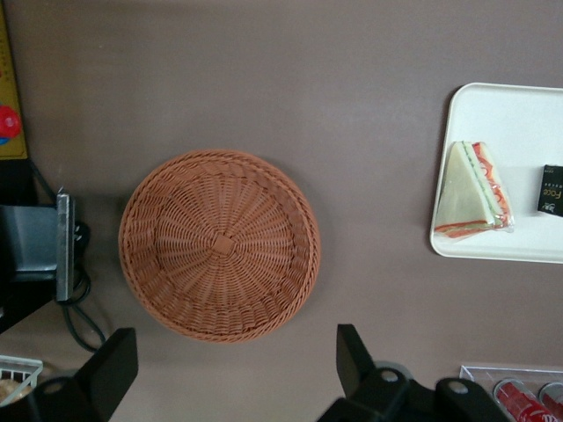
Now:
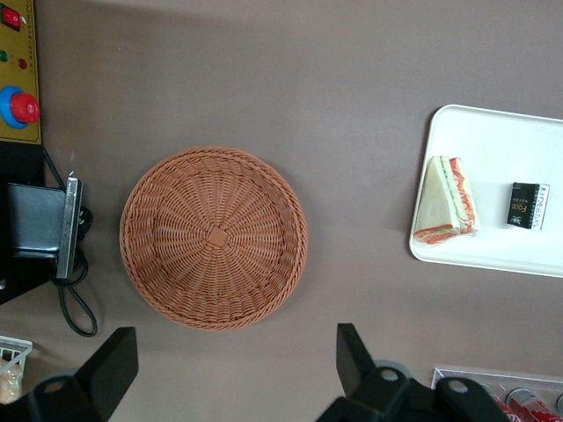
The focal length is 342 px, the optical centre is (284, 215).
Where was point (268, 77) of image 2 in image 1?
[266, 67]
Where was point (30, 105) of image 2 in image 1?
[8, 119]
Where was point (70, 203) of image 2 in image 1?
[63, 222]
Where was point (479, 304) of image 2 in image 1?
[508, 298]
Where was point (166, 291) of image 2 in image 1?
[173, 304]
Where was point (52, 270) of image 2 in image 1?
[53, 290]
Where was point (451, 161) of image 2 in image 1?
[475, 146]
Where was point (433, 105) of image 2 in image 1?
[452, 85]
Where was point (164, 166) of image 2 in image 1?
[160, 174]
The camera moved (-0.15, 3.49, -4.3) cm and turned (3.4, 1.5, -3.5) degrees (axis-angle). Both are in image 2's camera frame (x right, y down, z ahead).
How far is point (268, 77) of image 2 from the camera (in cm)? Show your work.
In image 1: (266, 67)
Lens distortion: small
With the camera's turn undone = (266, 67) rotated by (-3.4, -1.5, 3.5) degrees = (266, 89)
Disparity in y = 89 - 77 = 12 px
Pixels from centre = 89 - 215 = -126 px
Depth = (focal length · move down - pixels from centre · move ahead) / disparity = (342 · 3.49 - (-126) · (-4.3)) / 12 = (1193.58 - 541.8) / 12 = 651.78 / 12 = 54.3 cm
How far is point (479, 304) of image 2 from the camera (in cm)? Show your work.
In image 1: (508, 298)
Lens distortion: small
With the camera's turn undone = (508, 298) rotated by (-3.4, -1.5, 3.5) degrees = (493, 332)
Disparity in y = 332 - 304 = 28 px
Pixels from centre = 332 - 215 = 117 px
Depth = (focal length · move down - pixels from centre · move ahead) / disparity = (342 · 3.49 - 117 · (-4.3)) / 28 = (1193.58 - (-503.1)) / 28 = 1696.68 / 28 = 60.6 cm
